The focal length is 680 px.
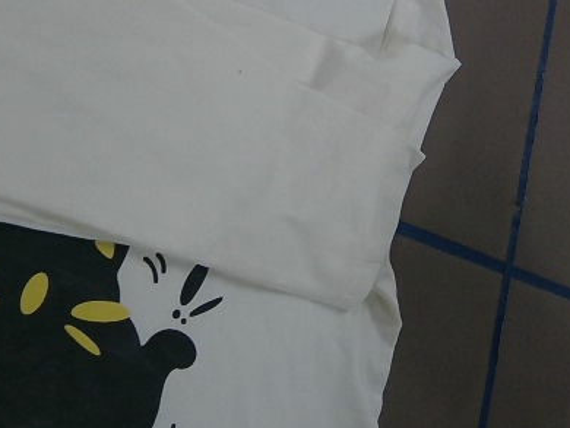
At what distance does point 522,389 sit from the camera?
549 millimetres

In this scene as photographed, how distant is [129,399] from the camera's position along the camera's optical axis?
35.4 centimetres

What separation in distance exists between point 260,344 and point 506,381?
236 mm

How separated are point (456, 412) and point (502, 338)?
0.069 meters

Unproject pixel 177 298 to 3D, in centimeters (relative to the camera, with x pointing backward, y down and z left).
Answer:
(-36.7, 4.5, 5.7)

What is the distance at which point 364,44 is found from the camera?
1.402 ft

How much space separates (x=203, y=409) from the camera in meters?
0.381

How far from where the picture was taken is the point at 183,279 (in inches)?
14.48

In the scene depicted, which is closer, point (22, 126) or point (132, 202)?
point (22, 126)

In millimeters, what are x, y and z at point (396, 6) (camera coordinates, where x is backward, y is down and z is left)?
(-442, -137, -74)

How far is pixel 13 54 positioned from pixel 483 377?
396 millimetres

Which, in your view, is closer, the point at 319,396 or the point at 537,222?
the point at 319,396

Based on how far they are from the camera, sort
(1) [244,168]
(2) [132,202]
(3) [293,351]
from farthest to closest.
(3) [293,351]
(1) [244,168]
(2) [132,202]

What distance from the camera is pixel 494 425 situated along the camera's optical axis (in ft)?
1.742

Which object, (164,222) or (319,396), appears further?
(319,396)

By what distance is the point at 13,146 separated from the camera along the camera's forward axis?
31.2 cm

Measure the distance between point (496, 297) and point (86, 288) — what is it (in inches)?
12.53

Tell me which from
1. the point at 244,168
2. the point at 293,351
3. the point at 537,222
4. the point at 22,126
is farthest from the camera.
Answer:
the point at 537,222

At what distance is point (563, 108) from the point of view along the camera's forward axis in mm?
560

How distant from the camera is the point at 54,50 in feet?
1.040

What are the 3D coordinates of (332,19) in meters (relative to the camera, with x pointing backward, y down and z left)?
(-0.411, -0.119, -0.029)

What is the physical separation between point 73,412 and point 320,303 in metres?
0.156

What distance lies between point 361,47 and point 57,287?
0.232 metres
